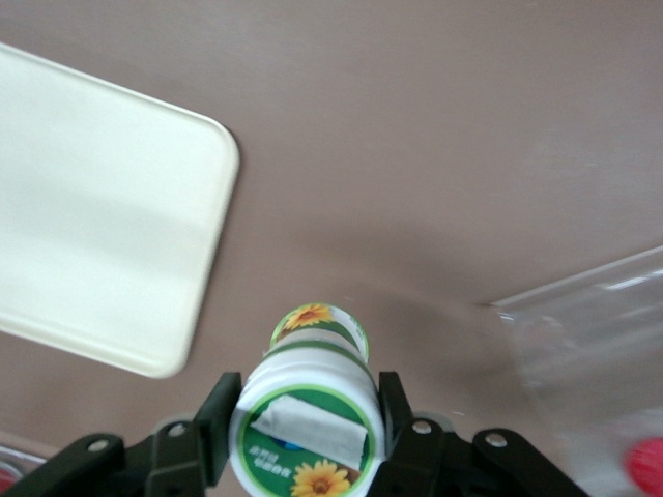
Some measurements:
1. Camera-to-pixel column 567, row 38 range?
33.1 cm
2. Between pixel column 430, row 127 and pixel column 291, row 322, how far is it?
23.7 cm
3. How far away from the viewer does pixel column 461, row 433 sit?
42.9 cm
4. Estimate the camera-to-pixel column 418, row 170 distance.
36.2 cm
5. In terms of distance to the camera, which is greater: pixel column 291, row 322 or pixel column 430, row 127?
Pixel column 430, row 127
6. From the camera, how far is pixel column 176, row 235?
38.2 cm
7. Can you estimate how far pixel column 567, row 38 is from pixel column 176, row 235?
38.7 cm
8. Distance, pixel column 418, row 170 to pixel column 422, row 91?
6.7 cm
